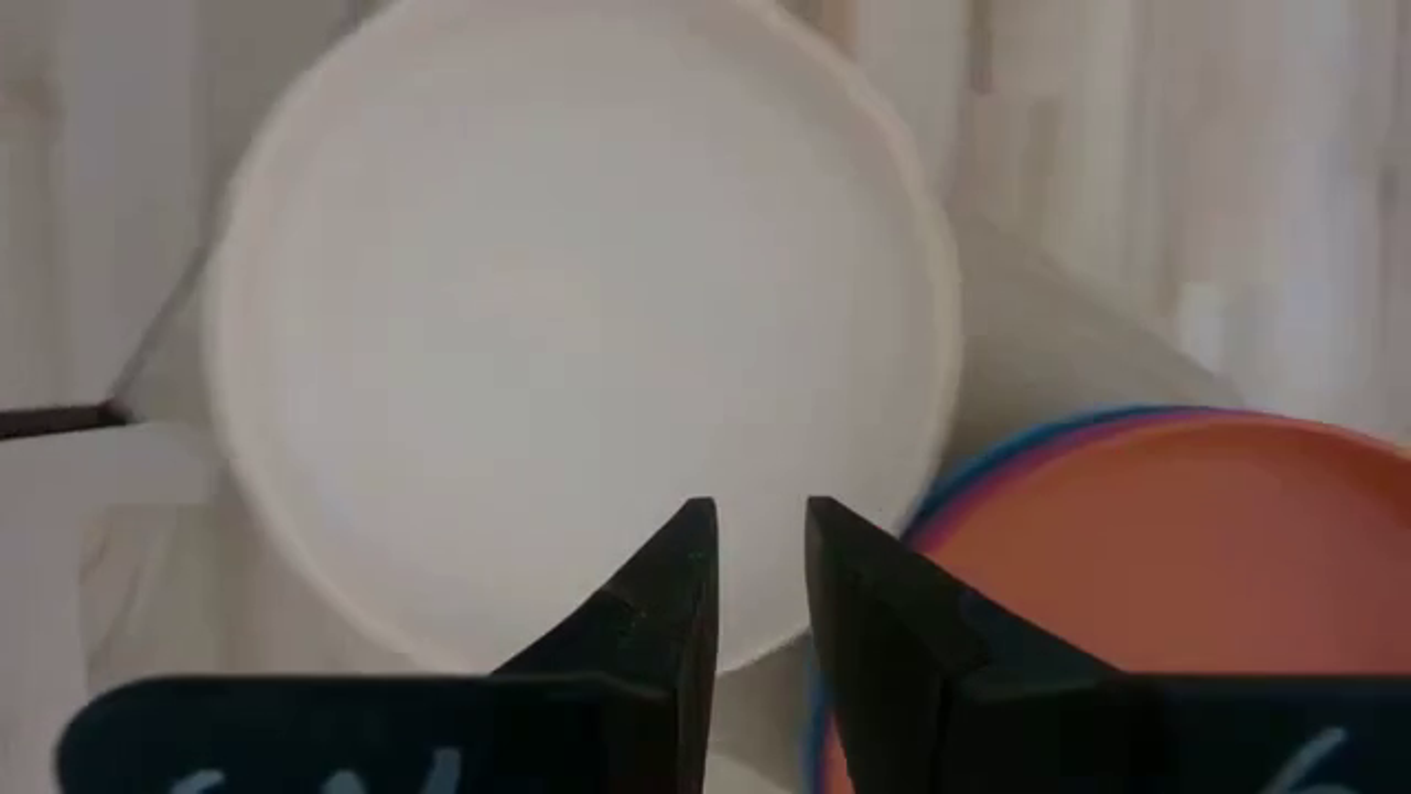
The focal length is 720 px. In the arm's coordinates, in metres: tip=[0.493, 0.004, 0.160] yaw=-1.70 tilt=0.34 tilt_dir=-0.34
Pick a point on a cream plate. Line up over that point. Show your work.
Cream plate: pixel (576, 312)
Where the gripper would land: (705, 448)
Gap right in the image ≈ -0.041 m
Gap up in the image ≈ 0.043 m
Image right, in the arm's axes = (cos(yaw), sin(yaw)) = (cos(-1.70), sin(-1.70)) = (-0.129, -0.992)
Image up, in the arm's axes = (-sin(yaw), cos(yaw)) = (0.992, -0.129)
Move = gap right × image right + gap up × image up = -0.041 × (-0.129, -0.992) + 0.043 × (0.992, -0.129) = (0.048, 0.035) m
New position = tip + move = (0.493, 0.004) + (0.048, 0.035) = (0.541, 0.039) m
Length of the move = √(0.048² + 0.035²) = 0.059 m
Lined up before the move (within 0.02 m)? 0.059 ≥ 0.02, so no
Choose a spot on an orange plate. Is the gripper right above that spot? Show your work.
Orange plate: pixel (1147, 576)
Where the gripper would land: (705, 448)
Gap right in the image ≈ 0.130 m
Gap up in the image ≈ -0.037 m
Image right, in the arm's axes = (cos(yaw), sin(yaw)) = (cos(-1.70), sin(-1.70)) = (-0.129, -0.992)
Image up, in the arm's axes = (-sin(yaw), cos(yaw)) = (0.992, -0.129)
Move = gap right × image right + gap up × image up = 0.130 × (-0.129, -0.992) + (-0.037) × (0.992, -0.129) = (-0.053, -0.124) m
New position = tip + move = (0.493, 0.004) + (-0.053, -0.124) = (0.440, -0.120) m
Length of the move = √((-0.053)² + (-0.124)²) = 0.135 m
Lined up (within 0.02 m)? 0.135 ≥ 0.02, so no
